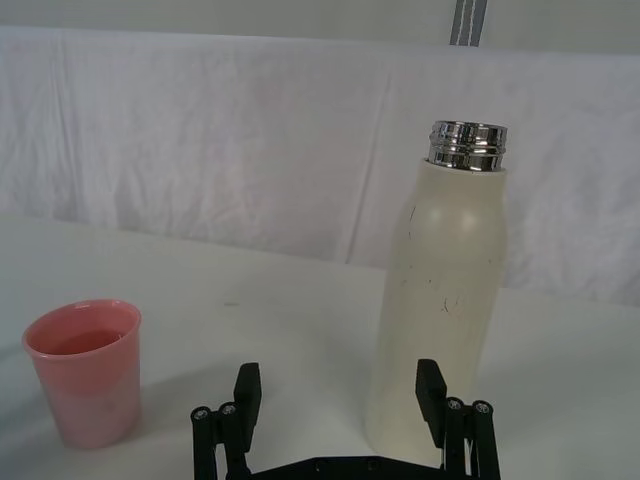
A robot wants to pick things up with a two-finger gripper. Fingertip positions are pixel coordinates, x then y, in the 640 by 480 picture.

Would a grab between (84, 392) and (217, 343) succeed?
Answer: No

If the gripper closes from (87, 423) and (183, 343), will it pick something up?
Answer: No

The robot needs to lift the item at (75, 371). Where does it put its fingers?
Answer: [[10, 384], [160, 342]]

